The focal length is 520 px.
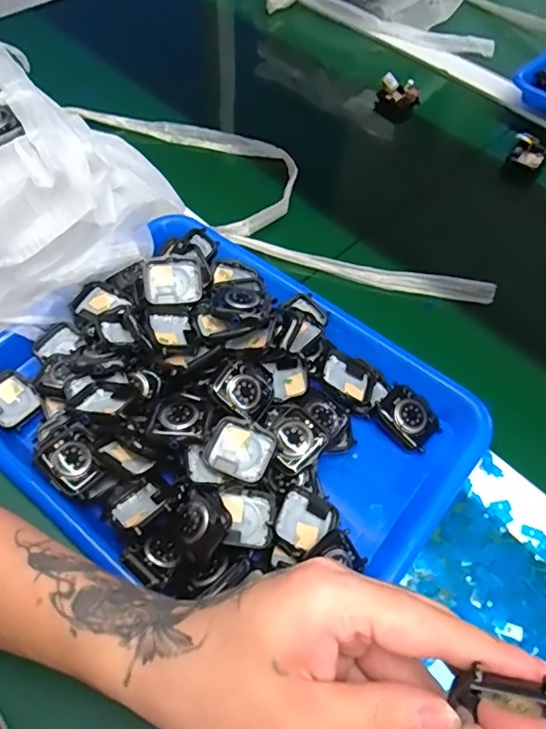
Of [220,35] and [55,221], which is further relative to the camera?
[220,35]

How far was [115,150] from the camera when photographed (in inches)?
17.54

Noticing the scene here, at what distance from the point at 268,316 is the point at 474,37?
0.538 meters

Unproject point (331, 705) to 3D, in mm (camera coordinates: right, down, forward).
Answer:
(20, 117, 179)

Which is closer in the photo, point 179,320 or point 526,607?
point 526,607

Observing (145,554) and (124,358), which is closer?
(145,554)

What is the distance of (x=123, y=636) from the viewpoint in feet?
0.669

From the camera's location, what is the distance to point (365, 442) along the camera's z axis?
15.06 inches

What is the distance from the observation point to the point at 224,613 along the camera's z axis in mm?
194

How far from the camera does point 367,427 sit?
0.386 meters

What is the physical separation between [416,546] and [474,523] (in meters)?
0.058

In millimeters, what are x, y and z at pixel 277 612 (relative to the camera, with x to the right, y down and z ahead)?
(2, 87, 183)

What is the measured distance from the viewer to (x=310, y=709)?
0.177 meters

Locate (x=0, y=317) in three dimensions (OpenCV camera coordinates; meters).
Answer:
(-0.212, -0.036, 0.405)

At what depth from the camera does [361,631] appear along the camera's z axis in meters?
0.180

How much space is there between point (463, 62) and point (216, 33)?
1.543ft

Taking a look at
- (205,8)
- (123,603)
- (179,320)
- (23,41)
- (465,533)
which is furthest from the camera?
(205,8)

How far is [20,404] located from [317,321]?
23.2cm

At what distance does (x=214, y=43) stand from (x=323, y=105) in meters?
0.252

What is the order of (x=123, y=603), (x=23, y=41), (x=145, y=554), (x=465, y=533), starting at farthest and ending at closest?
(x=23, y=41), (x=465, y=533), (x=145, y=554), (x=123, y=603)

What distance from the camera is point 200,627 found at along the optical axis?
195mm

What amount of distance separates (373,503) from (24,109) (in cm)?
36.8

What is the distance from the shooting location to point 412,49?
66.3 centimetres
